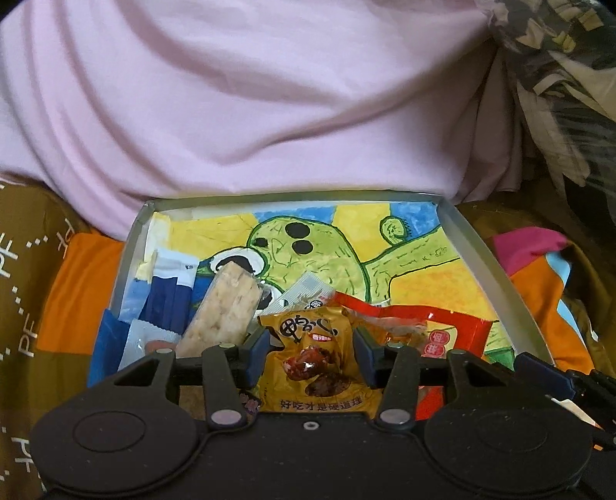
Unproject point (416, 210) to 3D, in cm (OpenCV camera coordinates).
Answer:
(12.7, -6.7, 32.9)

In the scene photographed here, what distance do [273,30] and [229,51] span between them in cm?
5.2

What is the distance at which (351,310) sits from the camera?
0.208m

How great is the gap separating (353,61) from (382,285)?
0.233 metres

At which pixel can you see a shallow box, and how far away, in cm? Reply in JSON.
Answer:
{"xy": [475, 246], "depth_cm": 28.1}

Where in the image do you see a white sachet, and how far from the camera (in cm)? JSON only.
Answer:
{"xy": [304, 292], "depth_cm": 24.5}

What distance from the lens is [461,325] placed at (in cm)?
15.4

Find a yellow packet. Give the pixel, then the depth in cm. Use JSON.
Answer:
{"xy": [312, 357], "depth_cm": 14.4}

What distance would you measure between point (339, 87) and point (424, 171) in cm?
15.0

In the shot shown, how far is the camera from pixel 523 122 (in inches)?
10.87

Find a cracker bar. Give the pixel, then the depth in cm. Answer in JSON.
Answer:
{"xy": [223, 307], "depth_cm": 18.0}

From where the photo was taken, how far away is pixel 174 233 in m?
0.269

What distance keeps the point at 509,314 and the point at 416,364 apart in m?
0.214

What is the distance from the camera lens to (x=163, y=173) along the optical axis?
9.17 inches

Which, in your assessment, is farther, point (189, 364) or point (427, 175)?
point (427, 175)

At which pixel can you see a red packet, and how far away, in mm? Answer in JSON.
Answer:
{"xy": [454, 327], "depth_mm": 157}

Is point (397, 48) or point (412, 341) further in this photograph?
point (397, 48)

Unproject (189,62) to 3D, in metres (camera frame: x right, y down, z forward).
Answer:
(-0.115, -0.193, 0.204)

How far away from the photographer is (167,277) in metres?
0.221

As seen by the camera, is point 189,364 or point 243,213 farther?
point 243,213

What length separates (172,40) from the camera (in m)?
0.184

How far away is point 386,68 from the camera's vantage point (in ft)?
0.826
